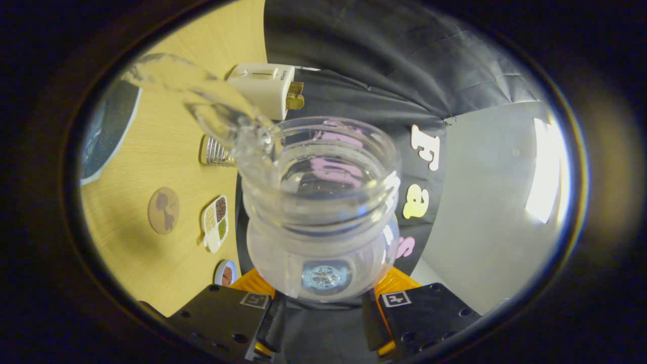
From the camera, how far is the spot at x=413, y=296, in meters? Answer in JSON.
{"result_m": 0.059}

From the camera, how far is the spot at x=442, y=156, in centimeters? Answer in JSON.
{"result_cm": 102.9}

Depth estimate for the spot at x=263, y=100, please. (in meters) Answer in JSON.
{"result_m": 0.316}

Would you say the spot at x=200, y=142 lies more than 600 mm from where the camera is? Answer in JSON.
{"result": false}

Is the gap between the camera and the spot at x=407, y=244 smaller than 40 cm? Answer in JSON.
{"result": false}

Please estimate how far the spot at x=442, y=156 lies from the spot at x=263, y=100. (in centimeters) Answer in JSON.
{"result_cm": 124.6}

